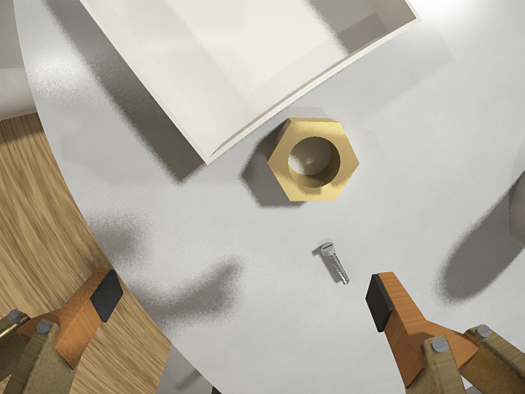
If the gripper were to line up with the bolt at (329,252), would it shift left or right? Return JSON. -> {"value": "right"}
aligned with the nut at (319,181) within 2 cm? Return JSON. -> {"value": false}
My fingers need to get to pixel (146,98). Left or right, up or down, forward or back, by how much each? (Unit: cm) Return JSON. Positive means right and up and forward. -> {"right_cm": -5.8, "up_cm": 5.7, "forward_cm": 7.9}
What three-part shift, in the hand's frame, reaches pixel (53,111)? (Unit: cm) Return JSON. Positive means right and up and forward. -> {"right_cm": -13.4, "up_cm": 5.9, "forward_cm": 7.9}
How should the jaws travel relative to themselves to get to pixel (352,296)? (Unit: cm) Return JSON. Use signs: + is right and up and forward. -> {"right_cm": 7.3, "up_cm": -8.0, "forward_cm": 7.6}
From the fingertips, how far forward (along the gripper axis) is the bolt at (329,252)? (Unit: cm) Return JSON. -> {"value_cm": 6.7}
